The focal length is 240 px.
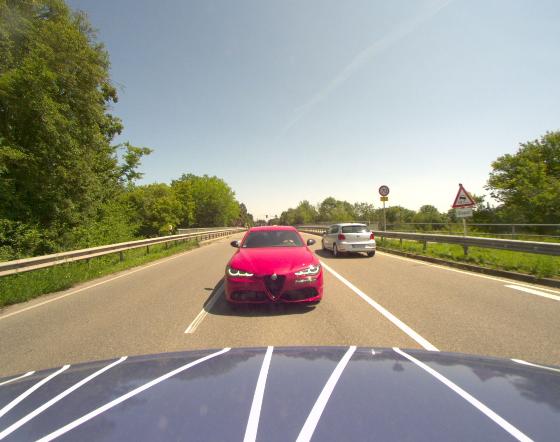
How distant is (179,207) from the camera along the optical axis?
51.6 metres

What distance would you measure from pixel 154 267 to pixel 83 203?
4.34 meters

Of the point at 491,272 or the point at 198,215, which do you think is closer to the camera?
the point at 491,272

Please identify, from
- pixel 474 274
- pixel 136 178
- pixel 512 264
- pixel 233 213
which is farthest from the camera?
pixel 233 213

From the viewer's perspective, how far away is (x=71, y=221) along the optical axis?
9.20 metres

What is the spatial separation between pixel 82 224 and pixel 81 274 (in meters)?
5.47

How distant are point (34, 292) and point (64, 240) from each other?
484cm

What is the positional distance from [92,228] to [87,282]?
7.27m

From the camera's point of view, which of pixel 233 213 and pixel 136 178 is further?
pixel 233 213

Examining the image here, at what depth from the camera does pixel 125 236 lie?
1265 cm

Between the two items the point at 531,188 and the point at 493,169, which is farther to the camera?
the point at 493,169

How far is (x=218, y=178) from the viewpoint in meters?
67.3

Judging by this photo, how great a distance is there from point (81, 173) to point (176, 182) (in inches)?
2494

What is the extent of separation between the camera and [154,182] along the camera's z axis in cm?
6217

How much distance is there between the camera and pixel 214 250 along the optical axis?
15600 mm

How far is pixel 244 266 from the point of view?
443 centimetres

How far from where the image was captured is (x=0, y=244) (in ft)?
25.5

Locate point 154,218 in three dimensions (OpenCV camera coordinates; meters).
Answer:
(-26.17, -0.48, 49.87)

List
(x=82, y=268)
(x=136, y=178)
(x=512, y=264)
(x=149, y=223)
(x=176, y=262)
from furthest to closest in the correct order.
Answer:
(x=149, y=223) → (x=136, y=178) → (x=176, y=262) → (x=82, y=268) → (x=512, y=264)

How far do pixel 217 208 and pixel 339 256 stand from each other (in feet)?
174

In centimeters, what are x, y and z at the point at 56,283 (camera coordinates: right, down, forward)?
(-541, 152, 568)

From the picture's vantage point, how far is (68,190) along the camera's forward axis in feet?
37.9

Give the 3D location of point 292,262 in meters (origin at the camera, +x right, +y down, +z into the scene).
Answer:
(0.22, 0.80, 4.64)
